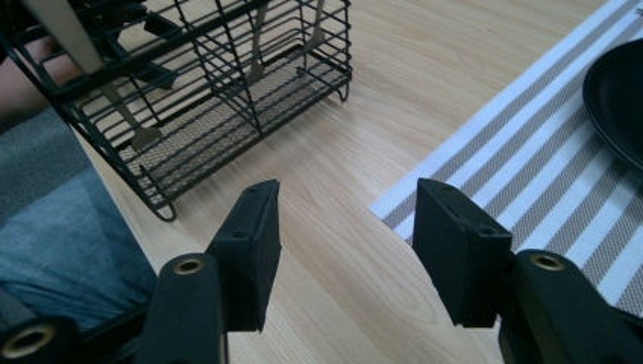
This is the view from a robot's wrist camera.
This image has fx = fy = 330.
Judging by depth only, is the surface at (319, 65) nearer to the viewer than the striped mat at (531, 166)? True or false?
false
